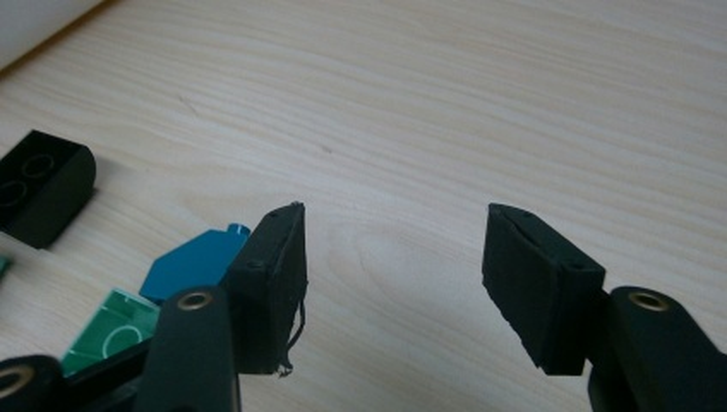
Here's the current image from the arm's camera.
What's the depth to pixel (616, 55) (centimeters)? 24 centimeters
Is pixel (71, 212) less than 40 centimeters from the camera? Yes
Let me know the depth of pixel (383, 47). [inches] 10 inches
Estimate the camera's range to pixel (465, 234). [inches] 7 inches
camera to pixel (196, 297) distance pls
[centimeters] 7 centimeters
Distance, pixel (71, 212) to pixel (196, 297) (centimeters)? 15 centimeters
